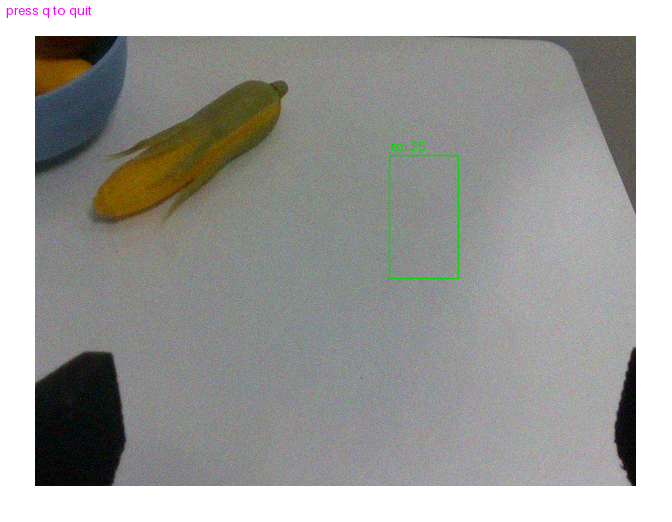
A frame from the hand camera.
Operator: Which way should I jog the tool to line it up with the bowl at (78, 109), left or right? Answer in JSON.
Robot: {"value": "left"}
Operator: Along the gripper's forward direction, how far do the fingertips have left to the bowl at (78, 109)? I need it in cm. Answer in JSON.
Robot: {"value_cm": 38.3}
